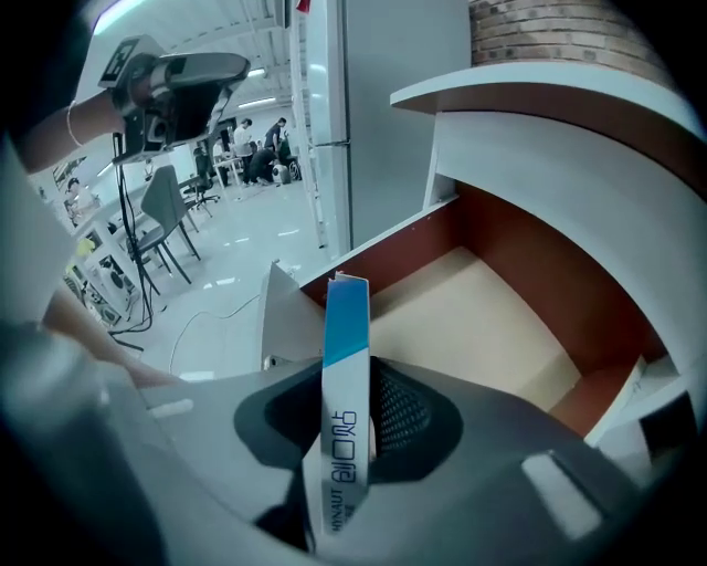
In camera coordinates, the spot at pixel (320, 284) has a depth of 8.7 in.
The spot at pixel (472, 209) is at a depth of 7.0 in.
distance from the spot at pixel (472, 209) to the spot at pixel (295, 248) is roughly 48.5 in
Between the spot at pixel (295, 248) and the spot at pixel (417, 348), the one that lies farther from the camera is the spot at pixel (295, 248).
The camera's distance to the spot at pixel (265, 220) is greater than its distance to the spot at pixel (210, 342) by 40.0 in.
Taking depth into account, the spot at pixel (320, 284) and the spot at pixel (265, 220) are 72.5 in apart.
